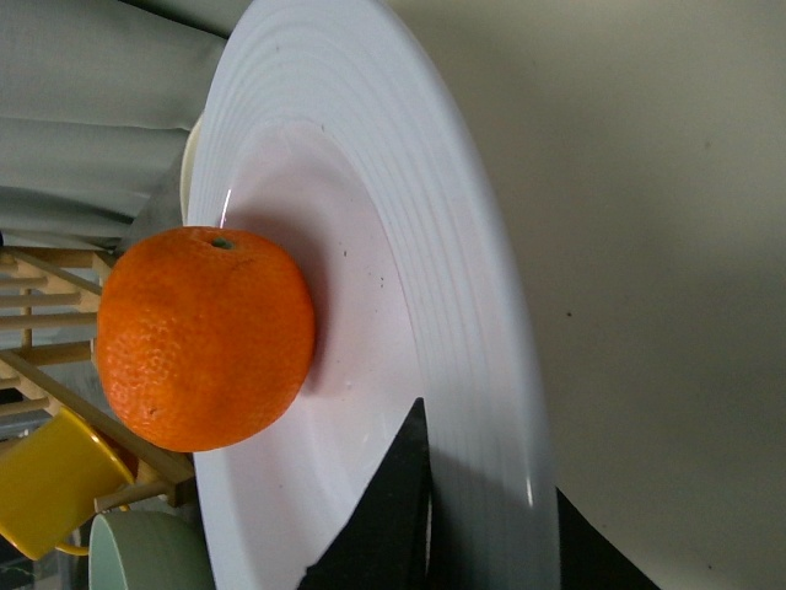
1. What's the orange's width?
2.5 inches
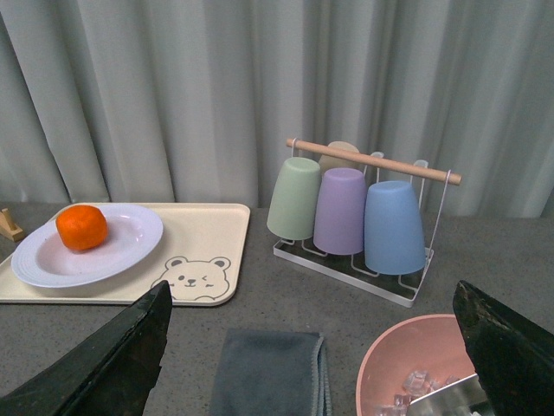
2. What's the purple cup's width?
2.5 inches
